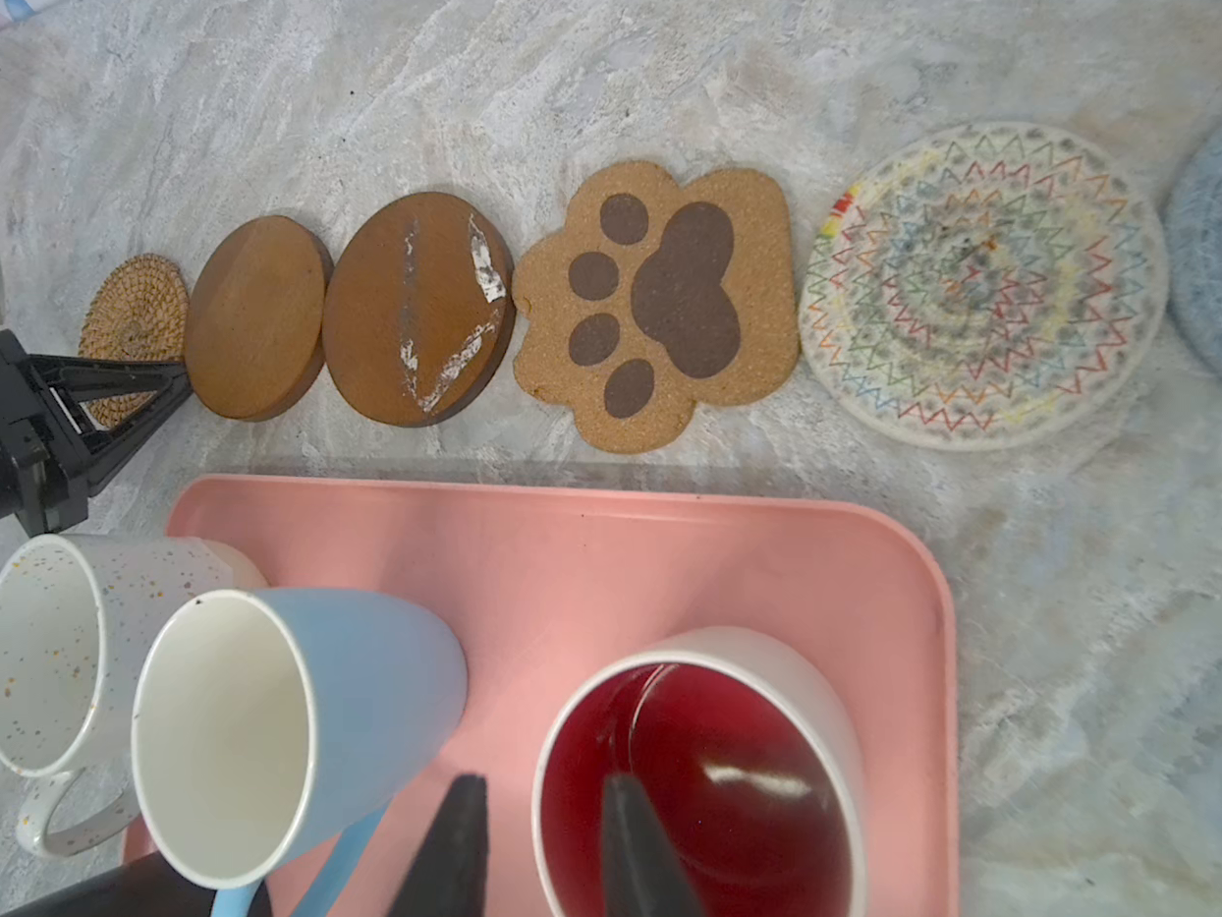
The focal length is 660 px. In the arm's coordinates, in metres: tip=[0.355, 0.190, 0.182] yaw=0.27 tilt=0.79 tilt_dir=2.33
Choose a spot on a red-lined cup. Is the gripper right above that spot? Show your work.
Red-lined cup: pixel (732, 766)
Spot straight below the gripper: (750, 678)
Error right in the picture ≈ -0.007 m
Error up in the picture ≈ -0.027 m
Picture right, in the arm's axes = (cos(yaw), sin(yaw)) = (cos(0.27), sin(0.27)) = (0.964, 0.267)
Picture up, in the arm's axes = (-sin(yaw), cos(yaw)) = (-0.267, 0.964)
Move = error right × picture right + error up × picture up = -0.007 × (0.964, 0.267) + (-0.027) × (-0.267, 0.964) = (0.000, -0.028) m
New position = tip + move = (0.355, 0.190) + (0.000, -0.028) = (0.355, 0.162) m
Distance to move = √(0.000² + (-0.028)²) = 0.028 m
Lined up (within 0.02 m)? 0.028 ≥ 0.02, so no
